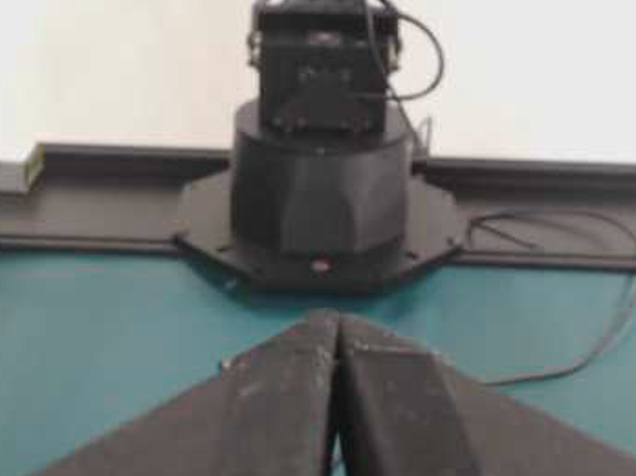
What's the camera depth reading for the spot at (158, 345)? Round it. Tell me briefly.
Answer: Depth: 27 inches.
What distance is the spot at (76, 368) from the camera at? Round it. Tell me briefly.
Answer: The camera is 26 inches from the spot at (76, 368).
how about the spot at (127, 315), is it farther than 10 inches from the camera
Answer: Yes.
Which is closer: the spot at (116, 33), the spot at (160, 376)? Tell me briefly.
Answer: The nearer one is the spot at (160, 376).
How far away from the viewer does the spot at (589, 222) sit? Round it. Tell me briefly.
Answer: It's about 33 inches away.
